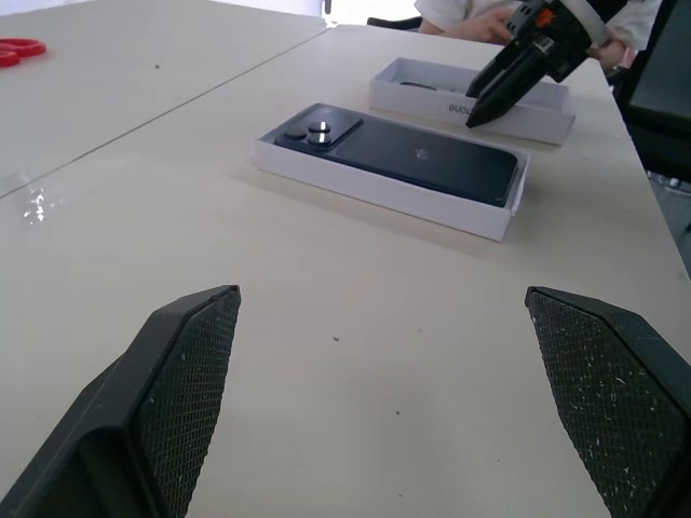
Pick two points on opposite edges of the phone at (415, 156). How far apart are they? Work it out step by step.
Real span ≈ 16.0 cm
Endpoints: (286, 123), (512, 181)
Span in pixels = √((512 − 286)² + (181 − 123)²) = 233 px
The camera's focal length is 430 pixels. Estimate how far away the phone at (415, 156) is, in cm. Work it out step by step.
Depth = focal length × real span ÷ span in pixels = 430 × 16.0 ÷ 233 = 29.5 cm
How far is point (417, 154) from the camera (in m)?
0.28
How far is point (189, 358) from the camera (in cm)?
7.2
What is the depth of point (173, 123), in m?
0.34
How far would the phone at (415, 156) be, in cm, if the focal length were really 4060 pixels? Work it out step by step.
Depth = focal length × real span ÷ span in pixels = 4060 × 16.0 ÷ 233 = 278.8 cm
